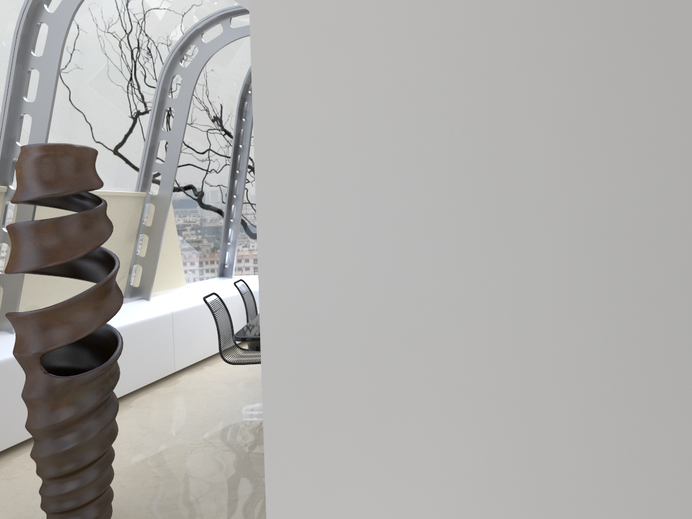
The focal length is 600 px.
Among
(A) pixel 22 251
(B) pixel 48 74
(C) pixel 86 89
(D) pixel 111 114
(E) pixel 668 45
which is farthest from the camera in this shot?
(D) pixel 111 114

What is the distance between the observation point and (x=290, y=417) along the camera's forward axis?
11.4 inches

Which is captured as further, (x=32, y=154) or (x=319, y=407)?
(x=32, y=154)

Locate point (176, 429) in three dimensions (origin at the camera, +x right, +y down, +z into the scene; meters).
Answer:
(-1.20, 1.20, 4.23)

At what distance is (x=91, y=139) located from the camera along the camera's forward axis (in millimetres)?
4749

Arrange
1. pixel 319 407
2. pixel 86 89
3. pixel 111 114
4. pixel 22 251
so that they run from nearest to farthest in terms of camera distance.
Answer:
pixel 319 407
pixel 22 251
pixel 86 89
pixel 111 114

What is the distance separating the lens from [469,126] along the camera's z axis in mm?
256

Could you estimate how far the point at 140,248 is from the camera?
5.78 m

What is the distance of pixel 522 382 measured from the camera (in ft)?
0.85

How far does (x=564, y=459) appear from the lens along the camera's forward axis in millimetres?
257

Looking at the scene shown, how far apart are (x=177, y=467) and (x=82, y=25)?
312 cm

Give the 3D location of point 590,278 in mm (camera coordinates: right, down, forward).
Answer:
(102, 8, 249)

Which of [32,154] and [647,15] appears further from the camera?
[32,154]

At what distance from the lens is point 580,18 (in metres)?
0.24

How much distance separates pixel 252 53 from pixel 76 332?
2.62m

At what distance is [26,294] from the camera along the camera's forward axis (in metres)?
4.48

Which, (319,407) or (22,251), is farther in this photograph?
(22,251)

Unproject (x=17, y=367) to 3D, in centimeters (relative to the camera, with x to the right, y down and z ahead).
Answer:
(-212, 70, 388)

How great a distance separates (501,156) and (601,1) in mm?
71

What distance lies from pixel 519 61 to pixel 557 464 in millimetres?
172

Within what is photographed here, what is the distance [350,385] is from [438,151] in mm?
114

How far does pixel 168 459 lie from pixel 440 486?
150 inches

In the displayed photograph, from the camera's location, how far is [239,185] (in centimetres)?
699
